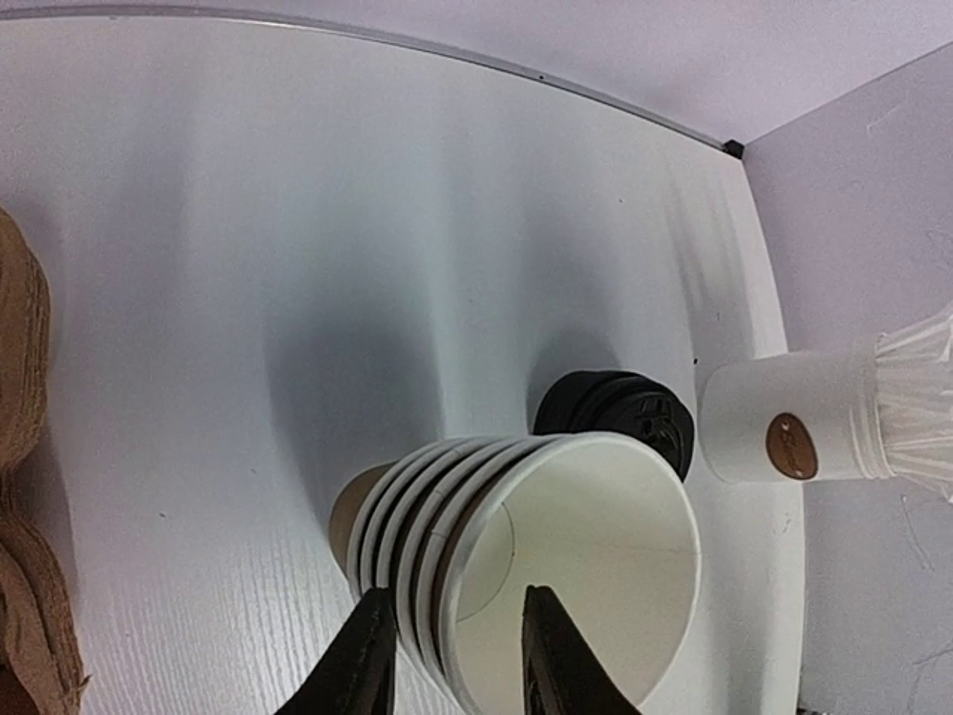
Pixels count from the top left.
Looking through the camera, the brown logo is about 30.6 centimetres away.
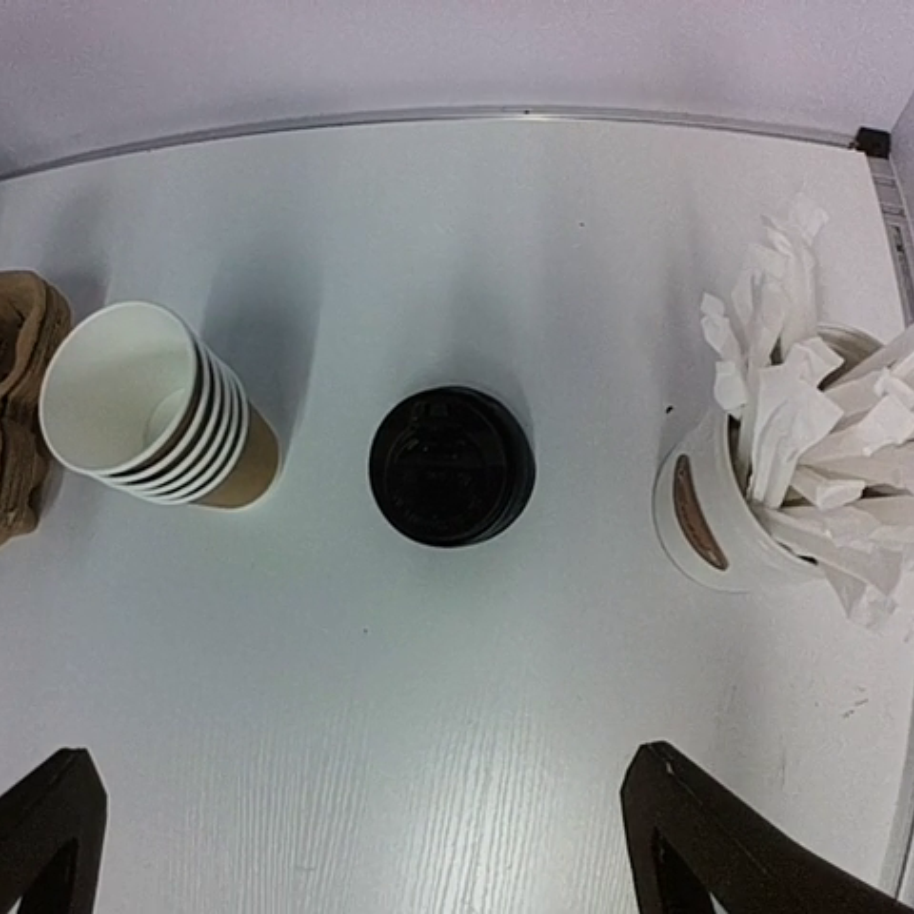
Looking through the camera, the top cup is about 34.4 centimetres away.
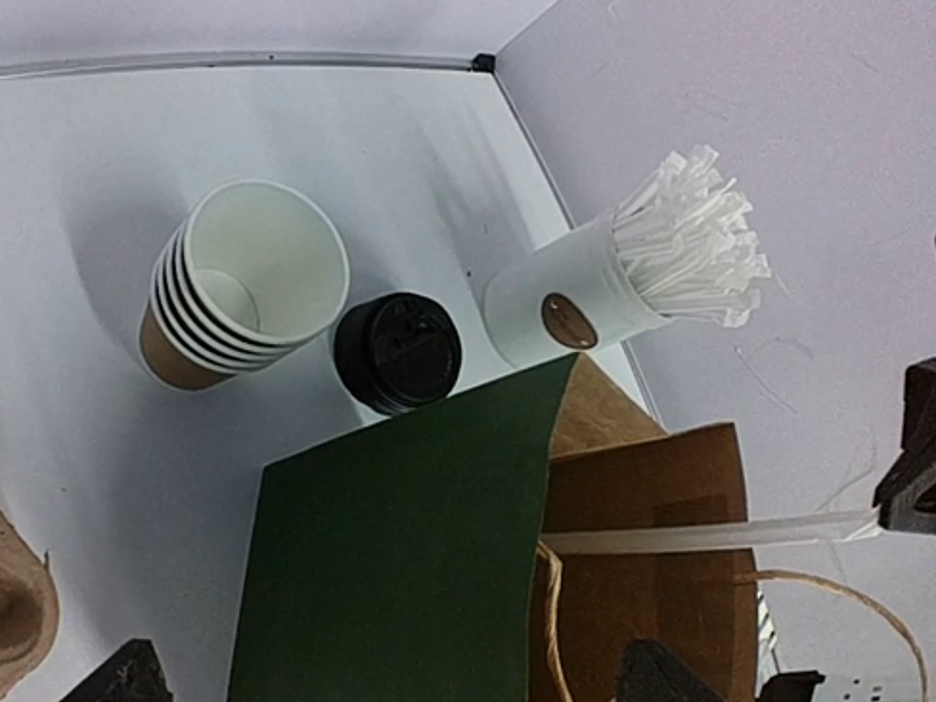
Looking through the camera, the green paper bag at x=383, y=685 is about 22.0 centimetres away.
